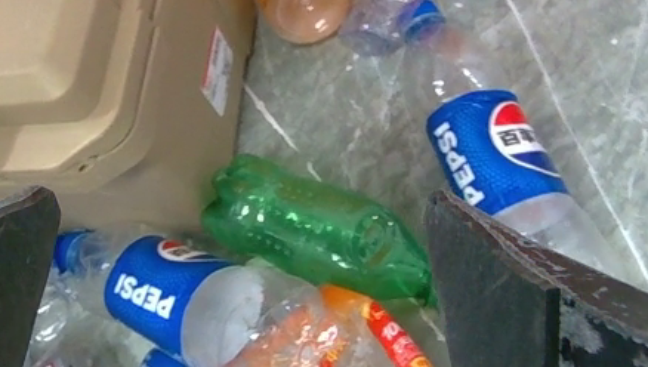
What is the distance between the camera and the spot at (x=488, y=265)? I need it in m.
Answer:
I'd estimate 0.111 m.
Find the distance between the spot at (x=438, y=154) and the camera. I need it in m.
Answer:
Estimated at 0.396 m.
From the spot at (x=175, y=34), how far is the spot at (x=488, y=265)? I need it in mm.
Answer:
283 mm
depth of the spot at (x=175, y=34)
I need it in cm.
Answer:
It's roughly 35.2 cm from the lens.
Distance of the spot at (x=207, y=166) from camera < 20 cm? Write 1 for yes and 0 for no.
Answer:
0
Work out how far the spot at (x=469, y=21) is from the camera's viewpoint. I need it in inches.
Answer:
It's 18.4 in away.
